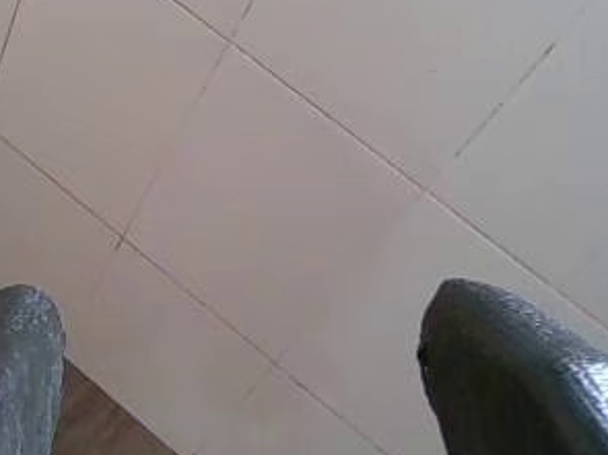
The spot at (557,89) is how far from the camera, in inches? about 23.6 in
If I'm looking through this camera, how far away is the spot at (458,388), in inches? about 3.7 in
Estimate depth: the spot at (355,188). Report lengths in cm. about 69.6 cm
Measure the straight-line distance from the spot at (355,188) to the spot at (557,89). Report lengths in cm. about 17.2 cm
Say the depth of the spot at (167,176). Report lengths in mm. about 776 mm
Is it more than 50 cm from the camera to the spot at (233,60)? yep
